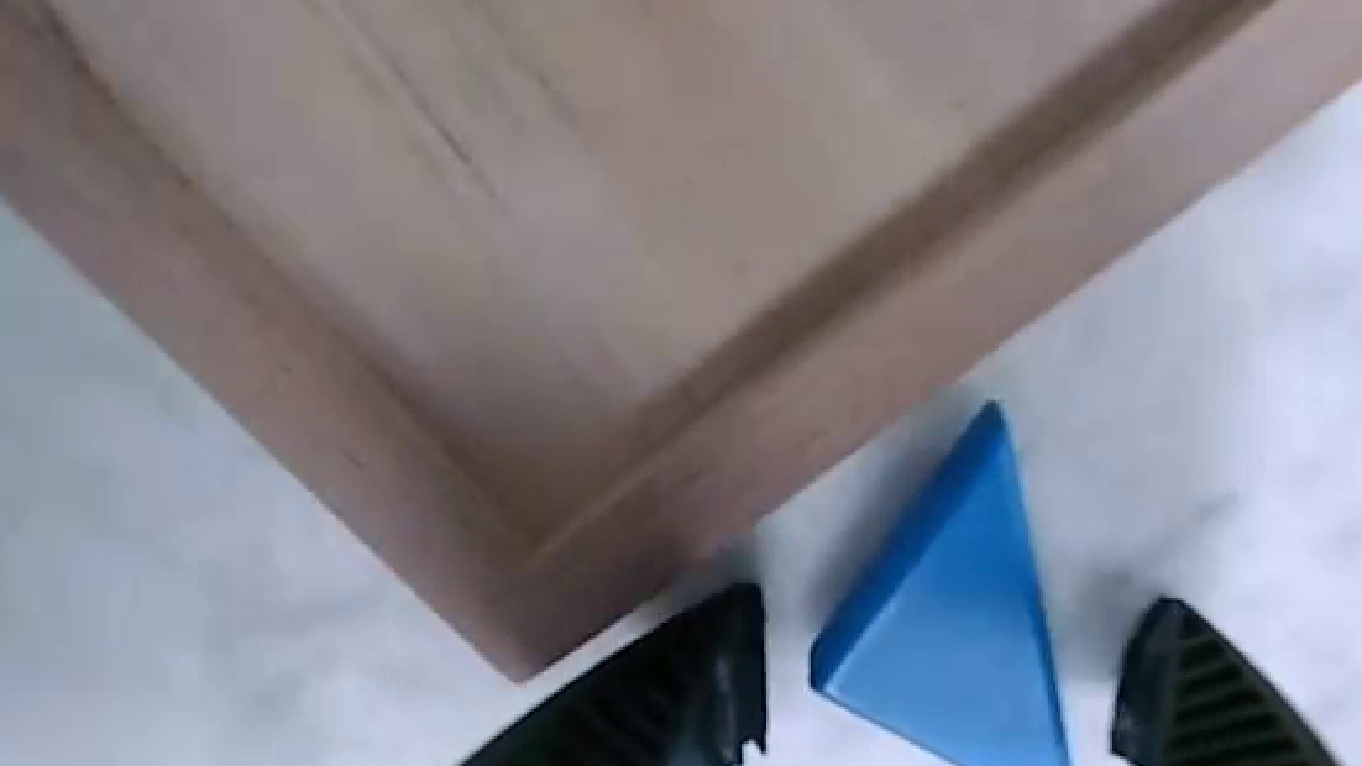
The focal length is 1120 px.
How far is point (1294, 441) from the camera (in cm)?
12.3
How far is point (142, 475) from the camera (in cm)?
11.4
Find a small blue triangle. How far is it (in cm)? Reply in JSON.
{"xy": [962, 636], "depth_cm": 11.7}
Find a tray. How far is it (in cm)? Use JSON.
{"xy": [621, 186], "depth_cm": 10.7}
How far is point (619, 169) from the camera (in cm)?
10.6
